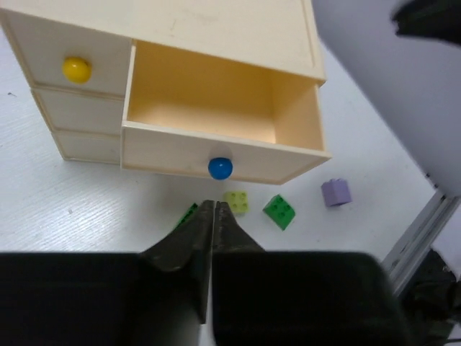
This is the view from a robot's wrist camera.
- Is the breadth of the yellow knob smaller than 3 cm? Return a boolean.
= true
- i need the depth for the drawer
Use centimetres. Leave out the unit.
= 27.5
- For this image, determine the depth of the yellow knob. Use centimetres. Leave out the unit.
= 19.7
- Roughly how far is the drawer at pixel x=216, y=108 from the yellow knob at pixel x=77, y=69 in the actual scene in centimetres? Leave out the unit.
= 12.3
